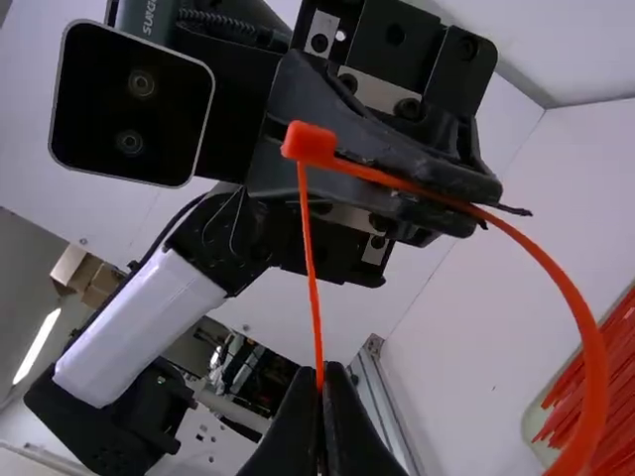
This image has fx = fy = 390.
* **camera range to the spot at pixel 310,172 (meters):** 0.093
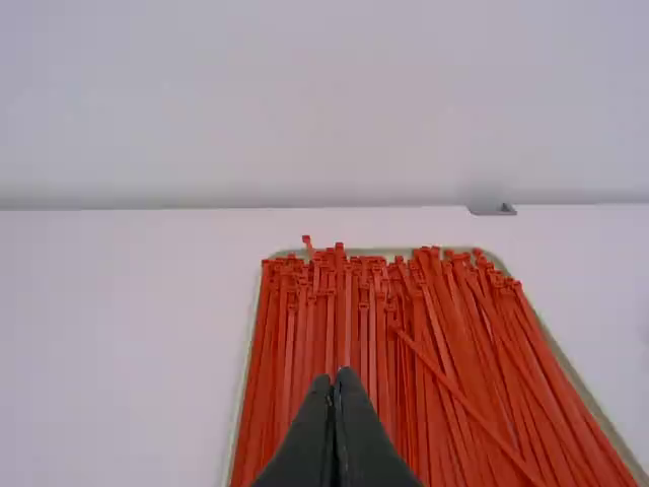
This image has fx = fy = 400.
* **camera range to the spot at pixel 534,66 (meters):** 0.503
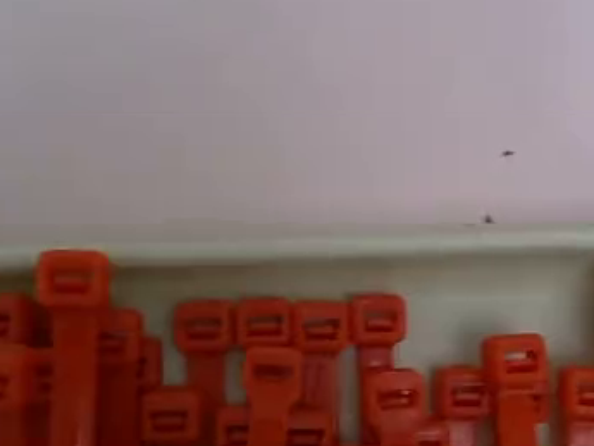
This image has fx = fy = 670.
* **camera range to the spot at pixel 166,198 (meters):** 0.119
